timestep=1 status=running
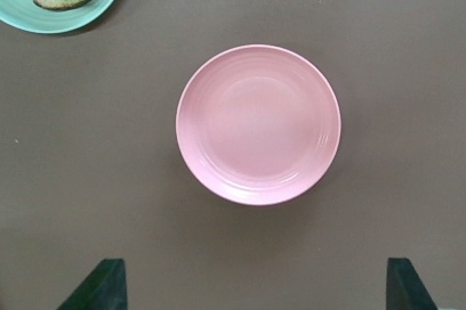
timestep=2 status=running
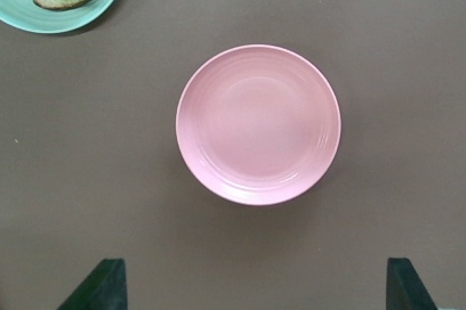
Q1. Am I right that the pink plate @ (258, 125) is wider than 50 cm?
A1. no

